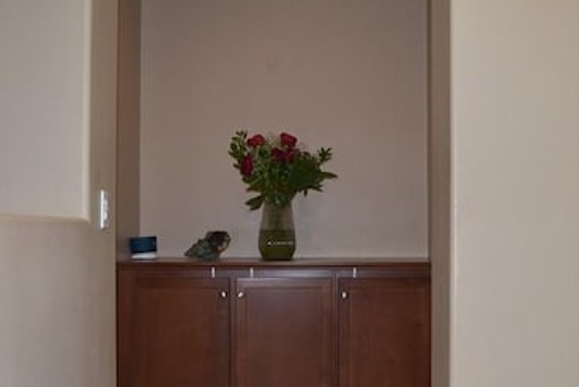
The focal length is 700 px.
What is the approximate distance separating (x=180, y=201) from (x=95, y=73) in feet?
5.71

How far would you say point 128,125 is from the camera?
3.66 m

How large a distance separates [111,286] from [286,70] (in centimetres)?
188

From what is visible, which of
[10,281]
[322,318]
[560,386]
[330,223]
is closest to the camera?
[10,281]

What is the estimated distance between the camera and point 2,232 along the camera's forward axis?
5.15 feet

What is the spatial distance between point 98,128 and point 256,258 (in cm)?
170

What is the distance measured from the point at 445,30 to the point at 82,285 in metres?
1.32

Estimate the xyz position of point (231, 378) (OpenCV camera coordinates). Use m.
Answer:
(-0.26, 0.84, 3.22)

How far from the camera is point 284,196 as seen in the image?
137 inches

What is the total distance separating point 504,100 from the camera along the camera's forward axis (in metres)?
2.07

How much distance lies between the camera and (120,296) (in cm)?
329

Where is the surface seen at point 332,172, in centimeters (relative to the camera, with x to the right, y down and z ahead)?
(23, -11, 383)

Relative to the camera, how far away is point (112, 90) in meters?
2.36

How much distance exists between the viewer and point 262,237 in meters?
3.52

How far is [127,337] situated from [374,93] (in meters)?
1.80

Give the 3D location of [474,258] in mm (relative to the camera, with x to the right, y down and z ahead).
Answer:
(547, 191, 2039)

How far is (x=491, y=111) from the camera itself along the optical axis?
2068 mm

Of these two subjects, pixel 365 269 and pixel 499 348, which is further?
pixel 365 269

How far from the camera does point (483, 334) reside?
2.03m

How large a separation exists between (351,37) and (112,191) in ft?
6.41

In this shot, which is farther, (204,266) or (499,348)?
(204,266)

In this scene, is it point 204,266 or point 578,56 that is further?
point 204,266

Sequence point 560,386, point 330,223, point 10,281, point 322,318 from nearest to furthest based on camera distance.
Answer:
point 10,281 < point 560,386 < point 322,318 < point 330,223
